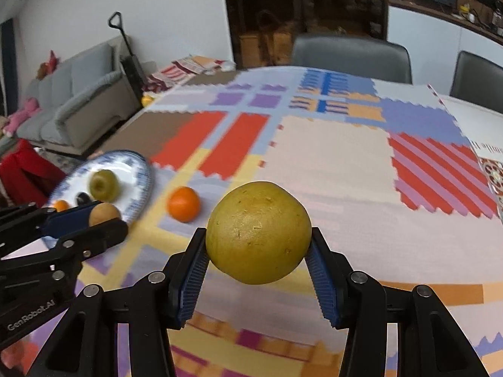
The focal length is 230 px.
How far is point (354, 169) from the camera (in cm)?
29.9
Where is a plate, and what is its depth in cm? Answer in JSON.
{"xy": [131, 168], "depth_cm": 33.7}
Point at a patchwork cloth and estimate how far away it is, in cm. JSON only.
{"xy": [382, 170], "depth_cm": 29.3}
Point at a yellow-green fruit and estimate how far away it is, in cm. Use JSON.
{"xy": [258, 227], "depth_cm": 8.9}
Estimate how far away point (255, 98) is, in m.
0.496
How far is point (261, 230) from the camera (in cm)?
8.8
